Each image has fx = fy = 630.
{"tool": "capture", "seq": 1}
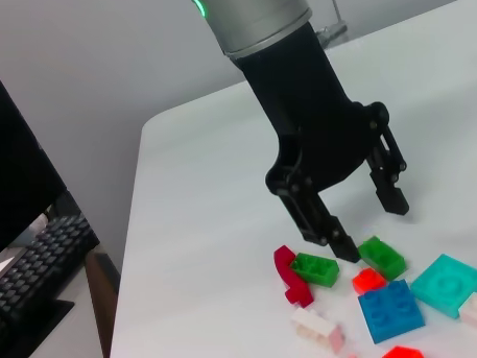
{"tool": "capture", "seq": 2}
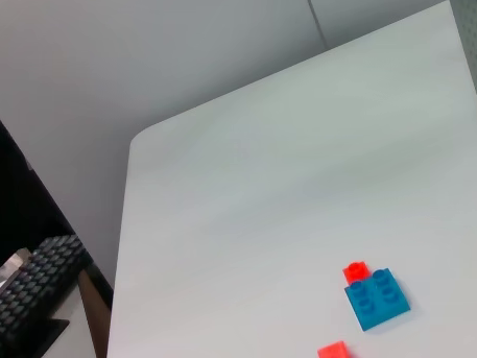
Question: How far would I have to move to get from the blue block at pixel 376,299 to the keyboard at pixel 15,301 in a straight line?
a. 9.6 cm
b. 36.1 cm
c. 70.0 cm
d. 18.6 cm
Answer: c

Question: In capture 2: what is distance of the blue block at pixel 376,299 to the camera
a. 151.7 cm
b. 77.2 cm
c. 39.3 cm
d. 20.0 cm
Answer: c

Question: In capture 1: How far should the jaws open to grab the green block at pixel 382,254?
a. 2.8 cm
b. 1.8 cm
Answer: b

